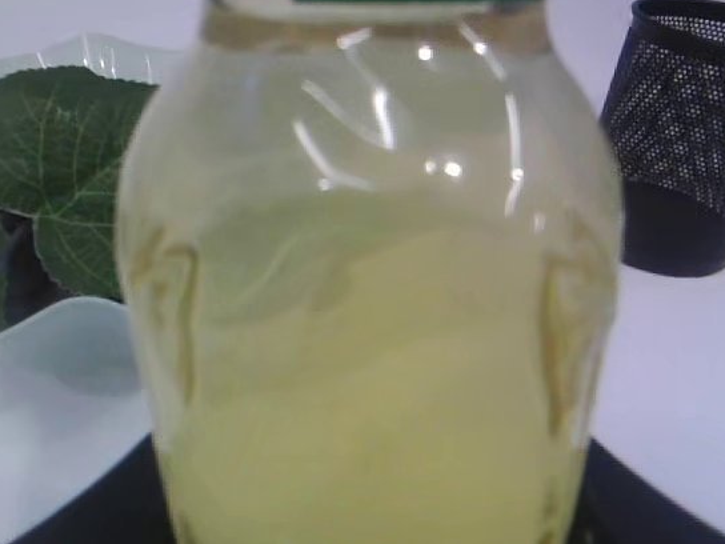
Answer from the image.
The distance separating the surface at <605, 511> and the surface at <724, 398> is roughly 191 mm.
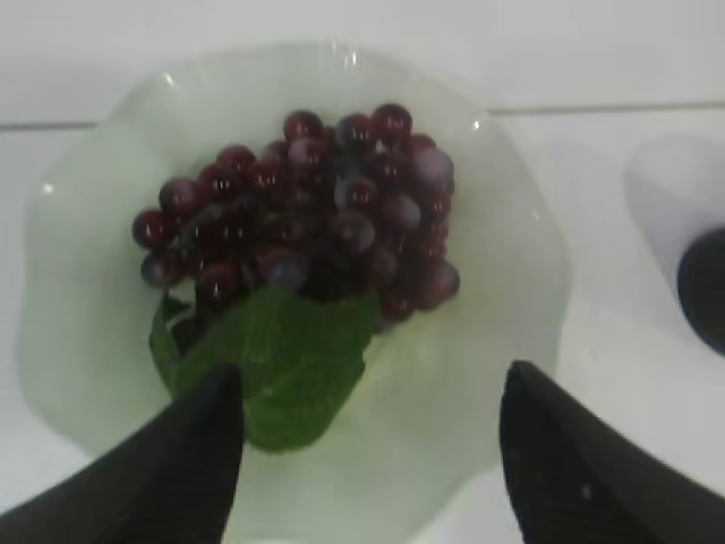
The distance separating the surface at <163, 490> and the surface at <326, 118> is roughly 238 mm.
